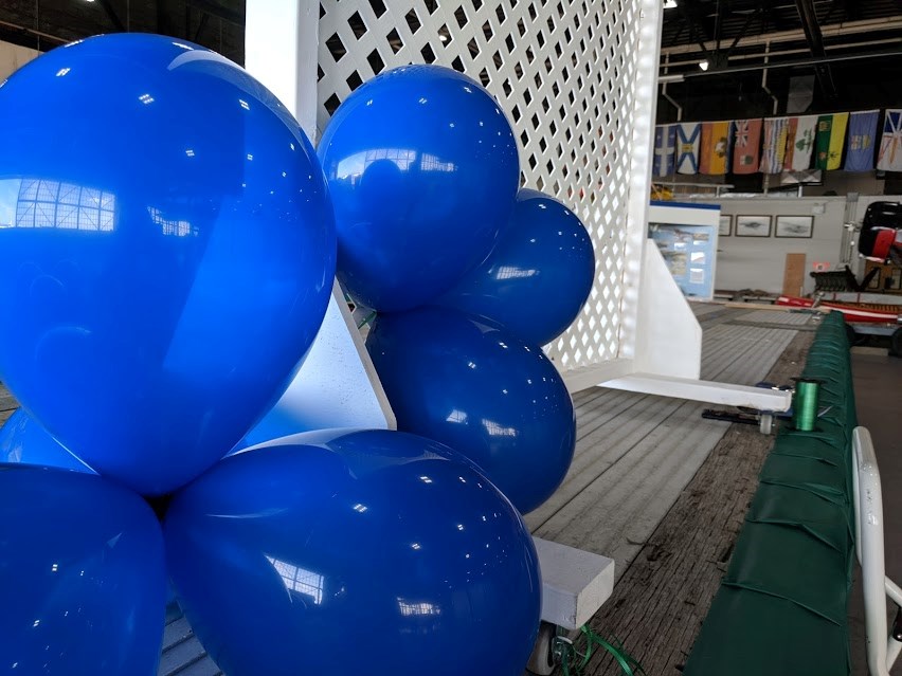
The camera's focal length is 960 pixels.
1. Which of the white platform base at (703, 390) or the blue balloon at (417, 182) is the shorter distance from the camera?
blue balloon
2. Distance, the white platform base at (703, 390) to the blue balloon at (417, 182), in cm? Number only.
140
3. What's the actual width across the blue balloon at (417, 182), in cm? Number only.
23
